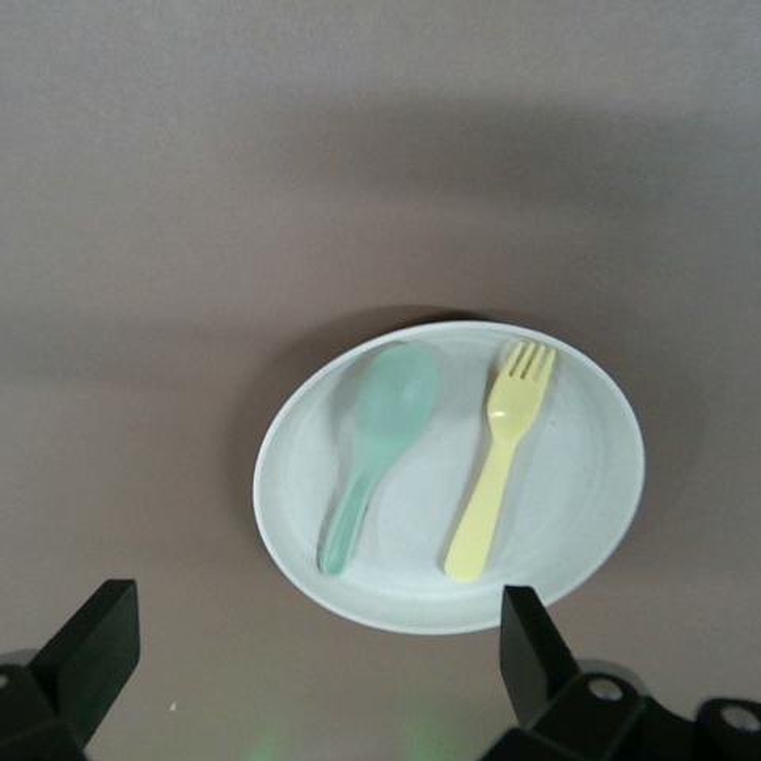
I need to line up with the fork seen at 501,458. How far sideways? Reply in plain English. 0.084m to the right.
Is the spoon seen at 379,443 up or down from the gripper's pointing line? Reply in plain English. Move the gripper up.
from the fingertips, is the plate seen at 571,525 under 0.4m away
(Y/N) Y
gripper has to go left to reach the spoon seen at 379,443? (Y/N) N
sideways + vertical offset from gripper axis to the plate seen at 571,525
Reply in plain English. Move the gripper 0.129m to the right and 0.031m down.
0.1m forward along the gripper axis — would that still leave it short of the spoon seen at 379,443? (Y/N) Y
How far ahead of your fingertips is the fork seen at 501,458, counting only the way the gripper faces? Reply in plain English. About 0.157m along the axis.
